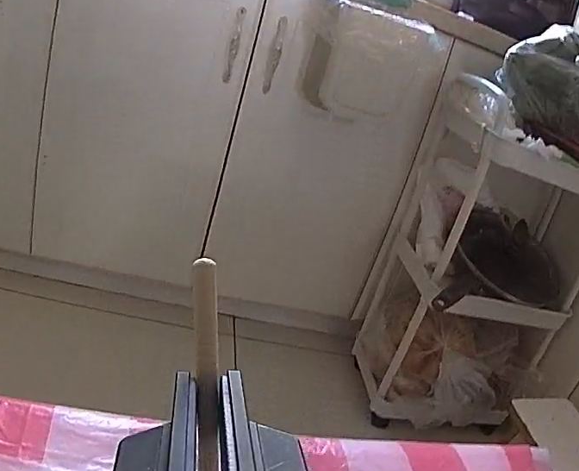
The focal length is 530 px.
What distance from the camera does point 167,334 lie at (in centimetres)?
112.1

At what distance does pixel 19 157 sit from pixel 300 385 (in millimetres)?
757

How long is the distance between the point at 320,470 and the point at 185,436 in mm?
312

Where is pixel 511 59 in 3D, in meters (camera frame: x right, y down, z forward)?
(0.391, -0.298, 0.826)

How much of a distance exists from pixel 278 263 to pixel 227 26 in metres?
0.51

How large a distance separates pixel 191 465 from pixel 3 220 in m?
1.12

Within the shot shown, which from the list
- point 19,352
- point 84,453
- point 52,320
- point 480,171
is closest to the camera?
point 84,453

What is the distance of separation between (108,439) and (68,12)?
805 mm

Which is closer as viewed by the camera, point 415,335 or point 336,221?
point 415,335

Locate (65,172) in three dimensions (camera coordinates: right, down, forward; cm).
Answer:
(-44.8, -13.0, 99.6)

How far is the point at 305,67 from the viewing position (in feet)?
3.11

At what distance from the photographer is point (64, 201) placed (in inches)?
40.38

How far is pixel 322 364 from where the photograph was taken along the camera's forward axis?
1.18 metres

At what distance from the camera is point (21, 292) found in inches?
42.18

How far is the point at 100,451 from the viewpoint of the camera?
1.053 ft

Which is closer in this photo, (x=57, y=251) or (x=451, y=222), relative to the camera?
(x=451, y=222)

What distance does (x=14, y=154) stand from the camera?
0.96 m

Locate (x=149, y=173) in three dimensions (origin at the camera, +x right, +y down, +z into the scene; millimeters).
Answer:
(-274, -123, 1018)

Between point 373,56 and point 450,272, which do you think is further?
point 450,272

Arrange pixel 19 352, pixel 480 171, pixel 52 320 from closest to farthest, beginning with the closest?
1. pixel 480 171
2. pixel 19 352
3. pixel 52 320

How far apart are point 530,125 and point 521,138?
4.8 cm

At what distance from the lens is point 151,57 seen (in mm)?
911

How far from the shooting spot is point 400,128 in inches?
40.41
